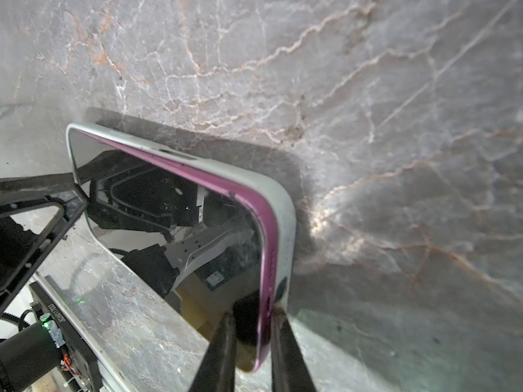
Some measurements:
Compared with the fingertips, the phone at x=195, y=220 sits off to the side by 2.0 centimetres to the left.
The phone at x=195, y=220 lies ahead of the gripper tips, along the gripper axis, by 1.9 centimetres.
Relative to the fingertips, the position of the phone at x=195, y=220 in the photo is higher.
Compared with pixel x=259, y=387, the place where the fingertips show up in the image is higher.
